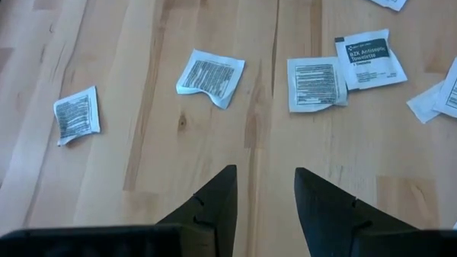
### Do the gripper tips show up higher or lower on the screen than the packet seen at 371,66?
Lower

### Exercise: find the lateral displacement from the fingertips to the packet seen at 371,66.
Right 0.102m

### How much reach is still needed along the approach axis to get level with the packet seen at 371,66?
Approx. 0.131m

